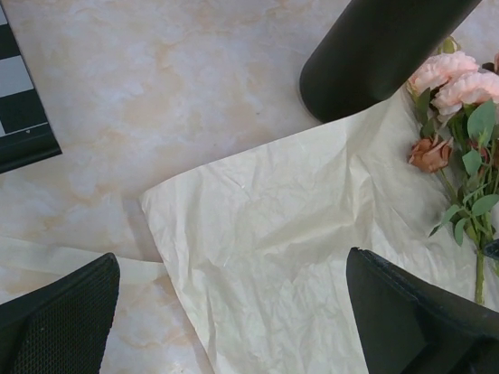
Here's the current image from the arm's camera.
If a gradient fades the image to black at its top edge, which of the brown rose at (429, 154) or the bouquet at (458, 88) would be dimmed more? the bouquet
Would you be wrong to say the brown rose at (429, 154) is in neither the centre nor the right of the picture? yes
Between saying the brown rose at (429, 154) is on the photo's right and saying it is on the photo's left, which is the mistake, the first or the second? the second
